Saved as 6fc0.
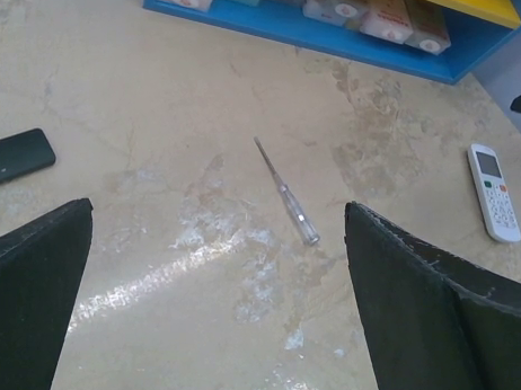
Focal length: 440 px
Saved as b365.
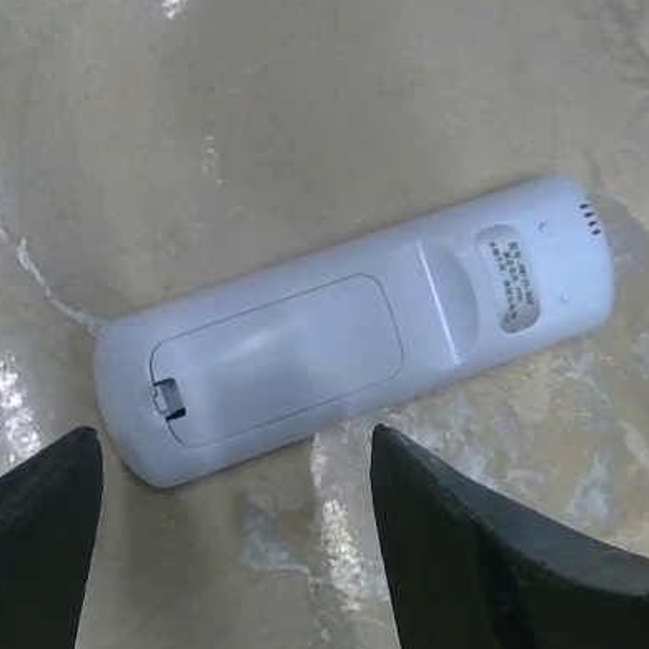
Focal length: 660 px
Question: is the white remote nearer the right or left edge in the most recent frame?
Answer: left

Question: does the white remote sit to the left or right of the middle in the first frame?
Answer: right

